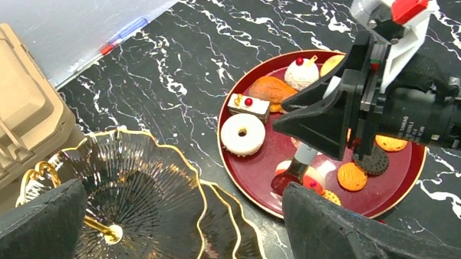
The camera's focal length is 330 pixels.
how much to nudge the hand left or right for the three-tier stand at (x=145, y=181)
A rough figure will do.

Left: 3 centimetres

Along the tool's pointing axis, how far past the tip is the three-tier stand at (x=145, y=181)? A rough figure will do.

8 centimetres

